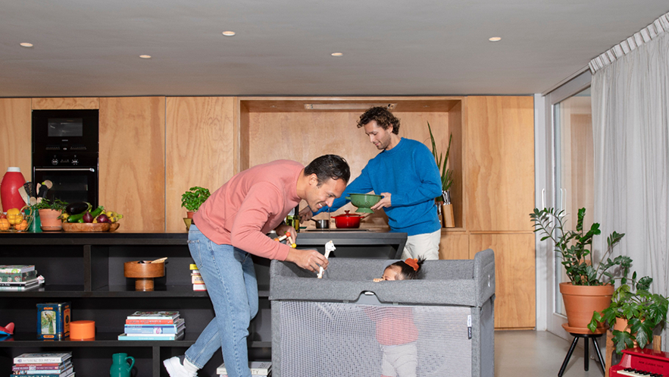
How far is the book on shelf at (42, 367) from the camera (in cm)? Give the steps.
Endpoints: (11, 371), (73, 365)
Real size ≈ 32.0 cm
Size in the image = √((73 − 11)² + (371 − 365)²) = 62 px
Focal length ≈ 590 px
Distance from the camera = focal length × real size / size in the image = 590 × 32.0 / 62 = 304.5 cm
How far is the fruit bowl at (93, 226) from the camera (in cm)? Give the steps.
Endpoints: (62, 227), (118, 227)
Real size ≈ 29.7 cm
Size in the image = 118 − 62 = 56 px
Distance from the camera = focal length × real size / size in the image = 590 × 29.7 / 56 = 312.9 cm
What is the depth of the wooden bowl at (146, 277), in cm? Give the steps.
Endpoints: (123, 274), (164, 274)
Real size ≈ 21.6 cm
Size in the image = 164 − 123 = 41 px
Distance from the camera = focal length × real size / size in the image = 590 × 21.6 / 41 = 310.8 cm
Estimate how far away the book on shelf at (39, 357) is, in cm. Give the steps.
Endpoints: (13, 359), (71, 357)
Real size ≈ 30.1 cm
Size in the image = √((71 − 13)² + (359 − 357)²) = 58 px
Distance from the camera = focal length × real size / size in the image = 590 × 30.1 / 58 = 306.2 cm
